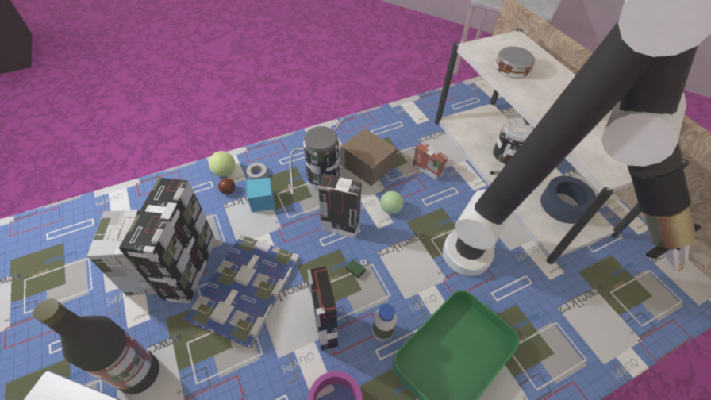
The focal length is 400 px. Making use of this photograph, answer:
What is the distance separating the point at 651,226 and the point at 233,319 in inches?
29.75

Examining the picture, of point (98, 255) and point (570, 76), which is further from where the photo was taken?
point (570, 76)

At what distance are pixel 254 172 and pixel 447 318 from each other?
614 millimetres

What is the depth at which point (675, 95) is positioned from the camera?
19.27 inches

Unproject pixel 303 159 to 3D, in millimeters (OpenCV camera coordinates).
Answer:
(-144, -111, 1111)

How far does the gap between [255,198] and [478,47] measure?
0.672 m

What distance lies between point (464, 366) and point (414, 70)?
6.891 ft

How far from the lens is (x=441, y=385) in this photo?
2.480ft

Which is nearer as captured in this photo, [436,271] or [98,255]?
[98,255]

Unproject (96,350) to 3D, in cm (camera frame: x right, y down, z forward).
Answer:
(-38.2, 22.2, 58.9)

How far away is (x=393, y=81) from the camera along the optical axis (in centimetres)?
245.4

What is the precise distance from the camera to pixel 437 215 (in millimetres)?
1005

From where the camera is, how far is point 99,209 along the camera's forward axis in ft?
3.245

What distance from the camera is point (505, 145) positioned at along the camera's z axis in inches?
41.44

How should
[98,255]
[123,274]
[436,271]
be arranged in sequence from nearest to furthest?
[98,255], [123,274], [436,271]

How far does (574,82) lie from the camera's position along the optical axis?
528 millimetres

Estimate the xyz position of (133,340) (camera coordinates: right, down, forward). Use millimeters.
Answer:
(-378, 239, 682)

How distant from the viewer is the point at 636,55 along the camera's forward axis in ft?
1.486

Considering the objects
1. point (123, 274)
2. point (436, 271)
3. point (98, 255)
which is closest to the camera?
point (98, 255)

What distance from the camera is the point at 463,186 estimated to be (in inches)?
41.95

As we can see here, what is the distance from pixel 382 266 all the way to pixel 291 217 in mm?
257

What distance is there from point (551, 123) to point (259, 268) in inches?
25.21
